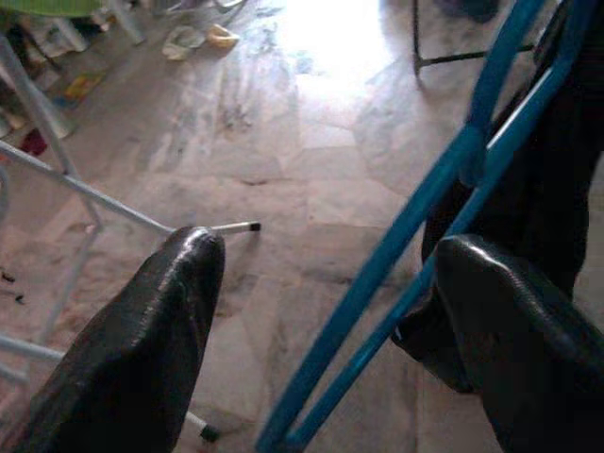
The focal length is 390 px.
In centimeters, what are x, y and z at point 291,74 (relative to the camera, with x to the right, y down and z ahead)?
(-5.1, -53.8, 137.1)

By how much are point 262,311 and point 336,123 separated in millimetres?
612

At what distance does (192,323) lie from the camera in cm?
7.5

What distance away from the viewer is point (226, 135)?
1265 millimetres

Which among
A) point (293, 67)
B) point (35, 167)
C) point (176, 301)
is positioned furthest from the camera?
point (293, 67)

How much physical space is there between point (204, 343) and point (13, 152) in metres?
0.83

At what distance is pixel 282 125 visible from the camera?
1.22 m

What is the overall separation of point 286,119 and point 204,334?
47.47 inches

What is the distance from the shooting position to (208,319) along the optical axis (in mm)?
87

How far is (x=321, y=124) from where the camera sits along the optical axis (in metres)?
1.18

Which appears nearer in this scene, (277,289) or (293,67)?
(277,289)

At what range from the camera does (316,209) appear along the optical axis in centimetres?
99.4

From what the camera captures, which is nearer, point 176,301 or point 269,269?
point 176,301

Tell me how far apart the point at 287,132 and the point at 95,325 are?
1.17 metres

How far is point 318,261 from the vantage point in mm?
909

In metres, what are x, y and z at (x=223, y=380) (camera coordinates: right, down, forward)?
(-0.176, 0.335, 0.817)

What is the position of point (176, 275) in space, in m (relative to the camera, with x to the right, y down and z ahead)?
(-0.024, 0.010, 0.073)

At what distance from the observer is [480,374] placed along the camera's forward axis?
0.265 feet

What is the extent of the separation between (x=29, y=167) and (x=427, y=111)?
97.2cm

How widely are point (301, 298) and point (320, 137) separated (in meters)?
0.51

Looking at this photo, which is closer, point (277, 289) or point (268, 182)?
point (277, 289)

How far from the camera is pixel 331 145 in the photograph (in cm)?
111.1

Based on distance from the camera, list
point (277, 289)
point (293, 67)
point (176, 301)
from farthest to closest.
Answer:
1. point (293, 67)
2. point (277, 289)
3. point (176, 301)
